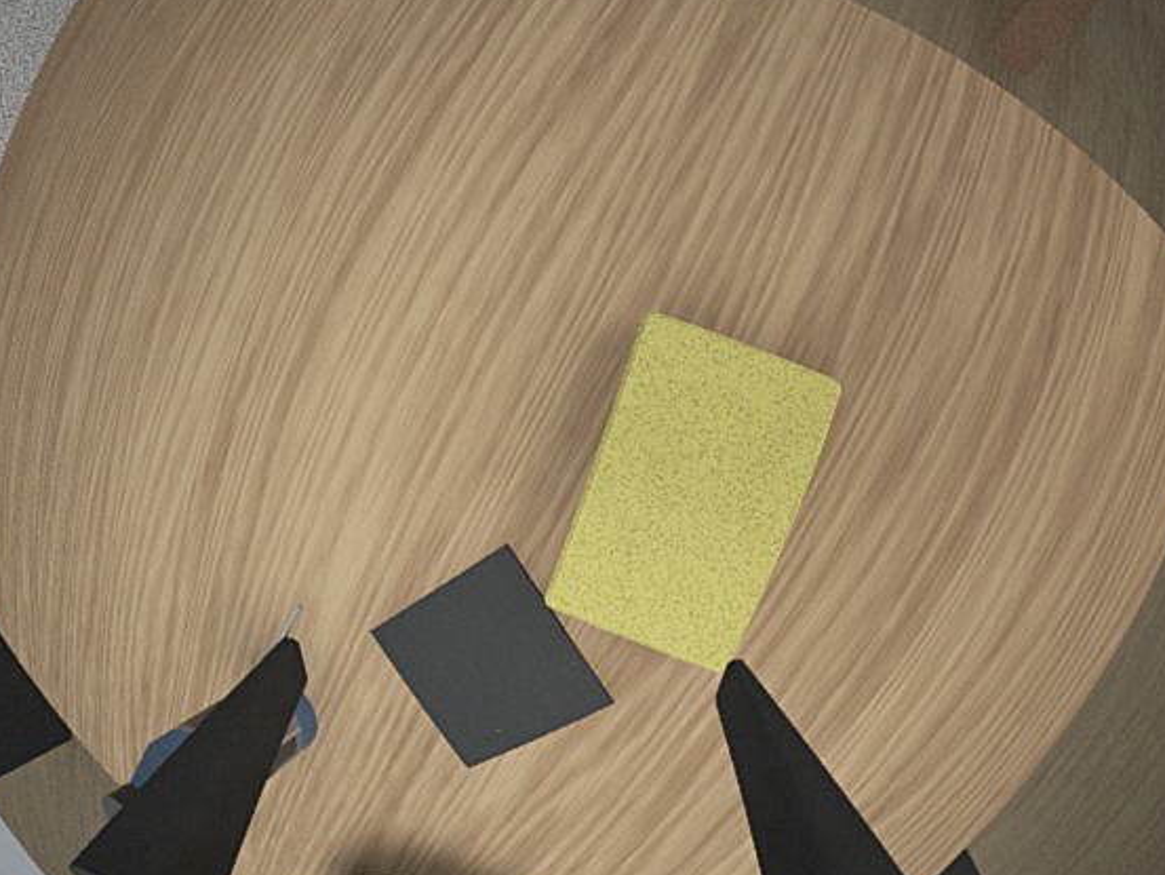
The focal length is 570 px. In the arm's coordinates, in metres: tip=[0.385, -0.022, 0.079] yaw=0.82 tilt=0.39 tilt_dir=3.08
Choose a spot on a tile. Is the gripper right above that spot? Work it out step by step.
Tile: pixel (491, 660)
Going straight down, the gripper lands at: (575, 580)
Offset right in the image ~ -0.039 m
Offset up in the image ~ -0.051 m
Image right, in the arm's axes = (cos(yaw), sin(yaw)) = (cos(0.82), sin(0.82)) = (0.682, 0.731)
Image up, in the arm's axes = (-sin(yaw), cos(yaw)) = (-0.731, 0.682)
Move = offset right * image right + offset up * image up = -0.039 * (0.682, 0.731) + (-0.051) * (-0.731, 0.682) = (0.011, -0.063) m
Goal = tip + move = (0.385, -0.022) + (0.011, -0.063) = (0.396, -0.085) m
Distance to move = sqrt(0.011**2 + (-0.063)**2) = 0.064 m
Lined up (within 0.02 m)? 0.064 >= 0.02, so no
